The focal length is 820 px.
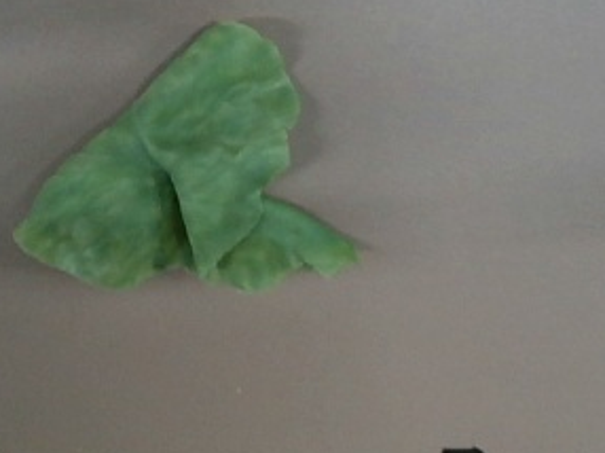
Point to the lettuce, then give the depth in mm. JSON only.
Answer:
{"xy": [189, 172], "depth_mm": 300}

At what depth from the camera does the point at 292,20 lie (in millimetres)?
293

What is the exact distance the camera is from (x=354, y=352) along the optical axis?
1.146ft

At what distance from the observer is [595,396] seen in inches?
14.25

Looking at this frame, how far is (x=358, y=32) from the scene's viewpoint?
0.295m

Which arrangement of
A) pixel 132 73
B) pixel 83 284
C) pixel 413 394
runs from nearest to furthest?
1. pixel 132 73
2. pixel 83 284
3. pixel 413 394

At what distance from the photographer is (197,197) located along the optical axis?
30.3 cm

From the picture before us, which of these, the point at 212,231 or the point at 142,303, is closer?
the point at 212,231

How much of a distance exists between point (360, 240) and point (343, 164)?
3.3 cm

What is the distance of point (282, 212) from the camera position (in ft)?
1.047

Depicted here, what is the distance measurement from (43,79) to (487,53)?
0.540 ft

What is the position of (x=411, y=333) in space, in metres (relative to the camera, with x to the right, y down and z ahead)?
(0.044, 0.044, 0.346)

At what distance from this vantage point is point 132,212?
1.019 feet

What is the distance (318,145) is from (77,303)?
11.9cm

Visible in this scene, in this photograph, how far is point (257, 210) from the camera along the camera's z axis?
0.313 meters

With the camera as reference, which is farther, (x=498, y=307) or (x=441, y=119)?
(x=498, y=307)

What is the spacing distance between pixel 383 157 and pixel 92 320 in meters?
0.137

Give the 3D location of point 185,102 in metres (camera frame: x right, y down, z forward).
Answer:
(-0.043, -0.045, 0.293)
